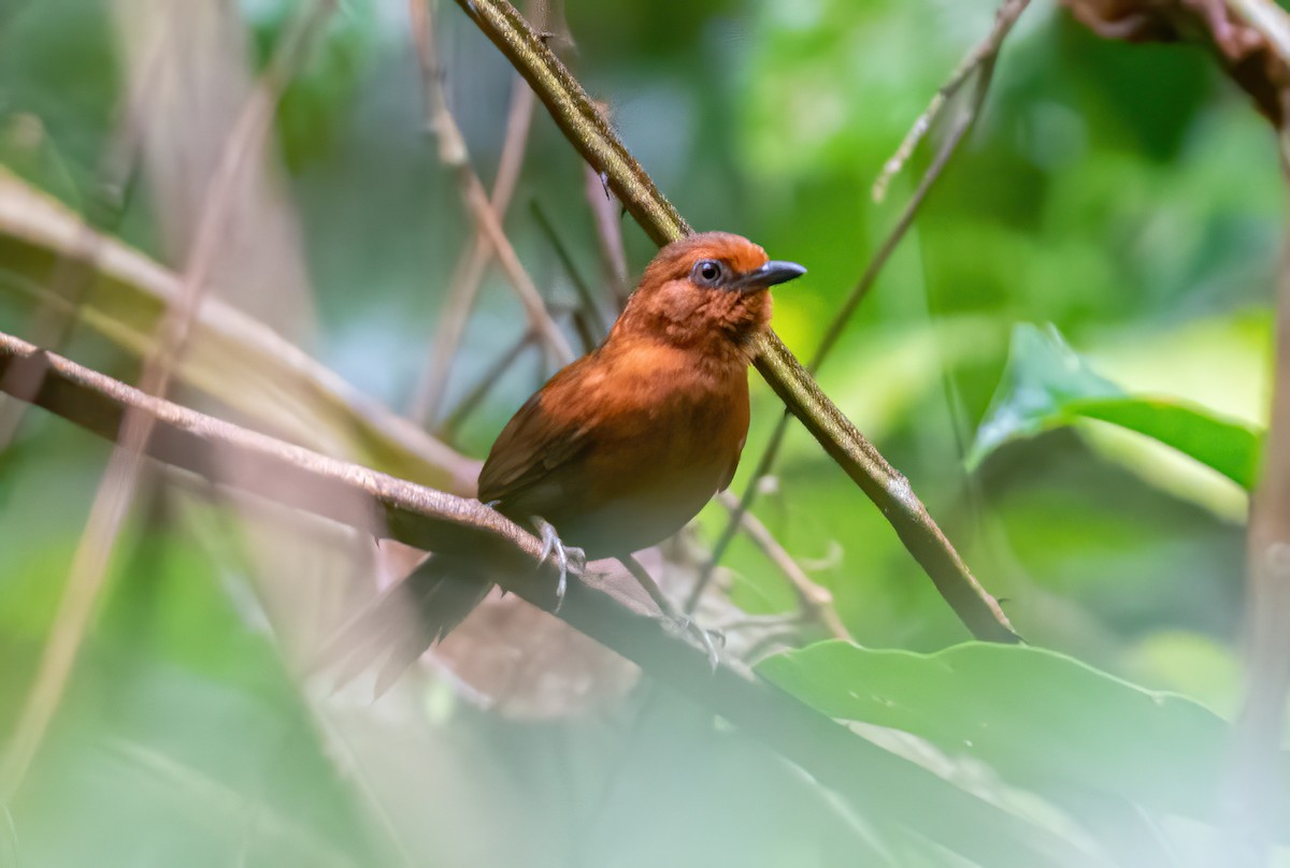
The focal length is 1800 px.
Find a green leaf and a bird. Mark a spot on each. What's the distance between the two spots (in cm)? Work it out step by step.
Green leaf: at (1025, 719), depth ≈ 34.1 cm
Bird: at (620, 434), depth ≈ 43.8 cm
Difference across the image ≈ 9.5 cm
Depth difference = 43.8 − 34.1 = 9.7 cm
Straight-line distance = √(difference across the image² + depth difference²) = √(9.5² + 9.7²) = 13.6 cm
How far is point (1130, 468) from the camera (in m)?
0.529
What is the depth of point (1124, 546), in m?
0.524
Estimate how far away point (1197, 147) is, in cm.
53.3
